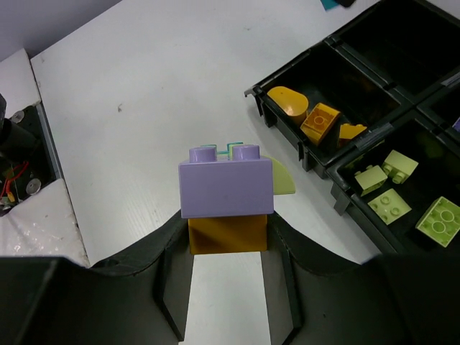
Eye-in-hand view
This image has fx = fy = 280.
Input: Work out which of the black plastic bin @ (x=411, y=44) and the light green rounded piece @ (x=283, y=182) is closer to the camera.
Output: The light green rounded piece
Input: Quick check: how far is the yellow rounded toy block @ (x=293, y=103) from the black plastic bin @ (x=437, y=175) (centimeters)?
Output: 19.1 centimetres
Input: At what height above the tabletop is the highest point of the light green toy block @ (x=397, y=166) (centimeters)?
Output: 3.6 centimetres
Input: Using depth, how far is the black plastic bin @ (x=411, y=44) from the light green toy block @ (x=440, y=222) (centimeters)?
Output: 25.5 centimetres
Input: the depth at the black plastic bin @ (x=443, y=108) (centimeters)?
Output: 31.6 centimetres
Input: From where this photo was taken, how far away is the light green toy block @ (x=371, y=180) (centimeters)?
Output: 32.7 centimetres
